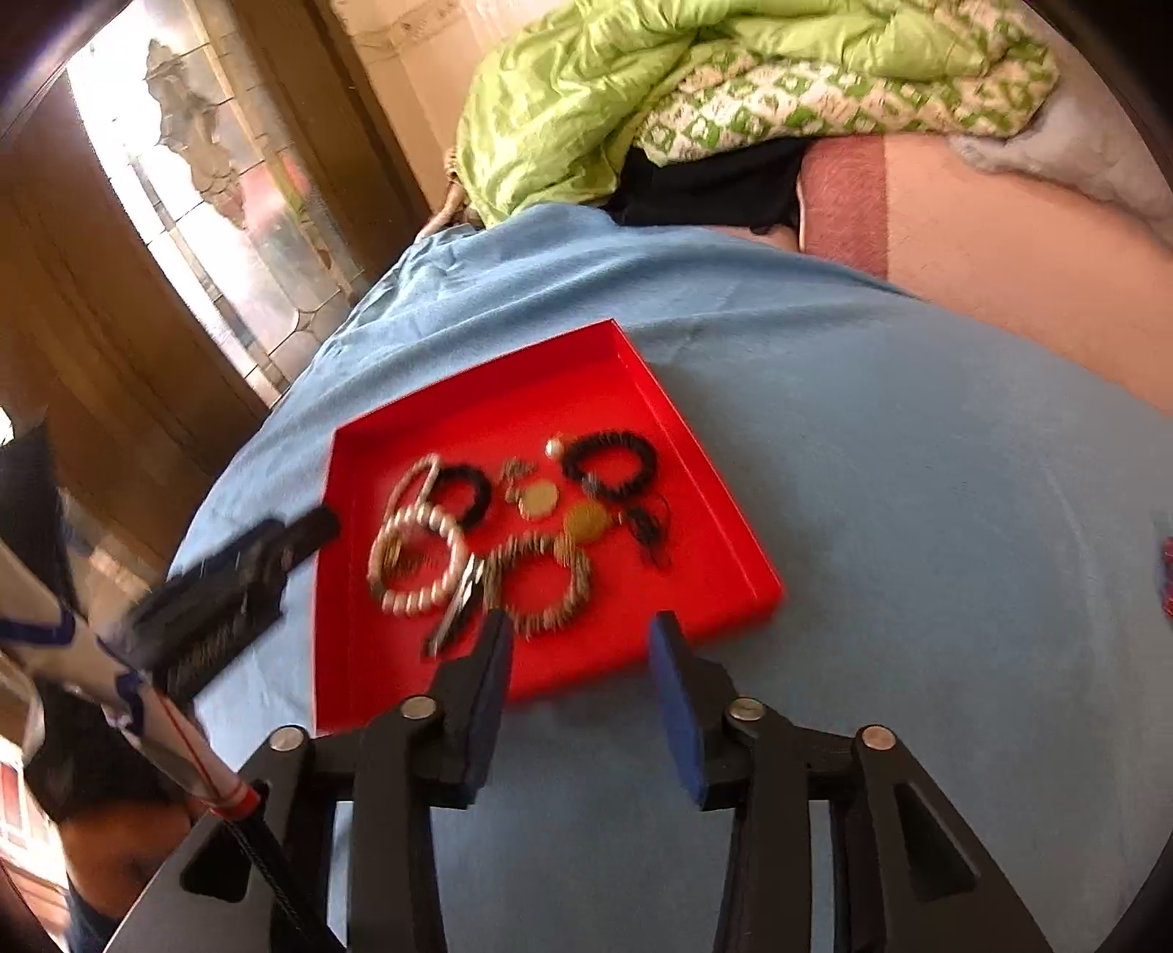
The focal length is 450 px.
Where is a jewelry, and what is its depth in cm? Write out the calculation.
Pixel: (608, 438)
Edges: (561, 466), (657, 466)
Apparent size = 657 − 561 = 96 px
True size ≈ 5.7 cm
Distance from the camera = focal length × true size ÷ apparent size = 450 × 5.7 ÷ 96 = 26.7 cm
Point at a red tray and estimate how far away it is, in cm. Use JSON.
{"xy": [580, 382], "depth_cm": 32.5}
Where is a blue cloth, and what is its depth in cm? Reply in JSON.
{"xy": [959, 504], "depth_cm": 19.7}
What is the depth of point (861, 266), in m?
0.357
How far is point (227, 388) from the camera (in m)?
0.657
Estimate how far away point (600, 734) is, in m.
0.187
